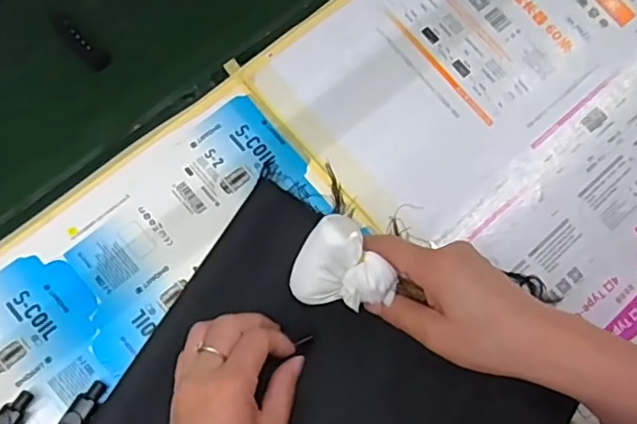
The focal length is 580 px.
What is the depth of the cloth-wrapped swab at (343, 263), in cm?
35.4
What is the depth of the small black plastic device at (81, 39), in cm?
43.9
